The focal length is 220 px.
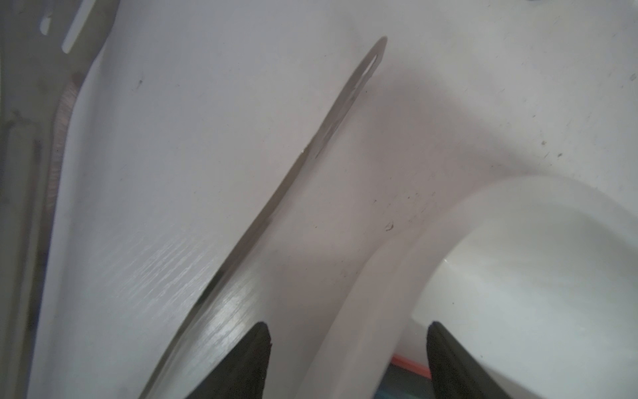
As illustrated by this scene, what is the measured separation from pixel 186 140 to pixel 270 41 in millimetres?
61

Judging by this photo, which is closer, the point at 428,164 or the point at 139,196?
the point at 139,196

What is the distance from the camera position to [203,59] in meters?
0.10

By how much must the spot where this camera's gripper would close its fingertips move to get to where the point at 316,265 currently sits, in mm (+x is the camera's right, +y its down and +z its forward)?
(-5, -22, 16)

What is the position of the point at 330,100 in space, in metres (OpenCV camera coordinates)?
(0.002, -0.050, 0.114)

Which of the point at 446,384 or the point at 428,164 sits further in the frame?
the point at 428,164

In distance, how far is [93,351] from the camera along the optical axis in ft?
0.30

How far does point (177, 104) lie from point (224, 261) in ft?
0.23

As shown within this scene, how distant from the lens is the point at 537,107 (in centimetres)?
14.4

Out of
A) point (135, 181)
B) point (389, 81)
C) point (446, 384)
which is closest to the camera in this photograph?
point (446, 384)

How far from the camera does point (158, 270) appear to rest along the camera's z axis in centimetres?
9.6

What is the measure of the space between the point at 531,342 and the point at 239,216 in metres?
0.18

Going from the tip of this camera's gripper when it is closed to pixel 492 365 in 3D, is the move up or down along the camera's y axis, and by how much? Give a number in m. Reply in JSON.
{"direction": "down", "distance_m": 0.038}

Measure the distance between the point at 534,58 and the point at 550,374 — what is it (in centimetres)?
19.0

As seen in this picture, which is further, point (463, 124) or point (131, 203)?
point (463, 124)

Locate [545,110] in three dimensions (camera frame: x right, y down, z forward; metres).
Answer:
(0.143, -0.058, 0.146)

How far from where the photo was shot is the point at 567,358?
0.459 ft

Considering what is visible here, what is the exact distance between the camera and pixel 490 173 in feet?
0.44

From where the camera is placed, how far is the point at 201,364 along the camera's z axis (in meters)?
0.10

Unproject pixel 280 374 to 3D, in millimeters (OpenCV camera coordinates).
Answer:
(-22, 75, 105)

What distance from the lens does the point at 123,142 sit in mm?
95

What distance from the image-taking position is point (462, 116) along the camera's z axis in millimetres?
132

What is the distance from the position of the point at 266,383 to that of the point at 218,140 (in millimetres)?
108

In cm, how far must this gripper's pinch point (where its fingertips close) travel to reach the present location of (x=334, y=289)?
2.1

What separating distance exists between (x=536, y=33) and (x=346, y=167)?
0.16 m

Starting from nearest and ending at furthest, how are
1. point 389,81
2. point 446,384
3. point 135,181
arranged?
point 446,384
point 135,181
point 389,81

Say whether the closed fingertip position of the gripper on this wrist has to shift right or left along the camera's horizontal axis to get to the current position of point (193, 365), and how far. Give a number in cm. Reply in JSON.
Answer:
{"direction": "left", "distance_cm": 5.9}
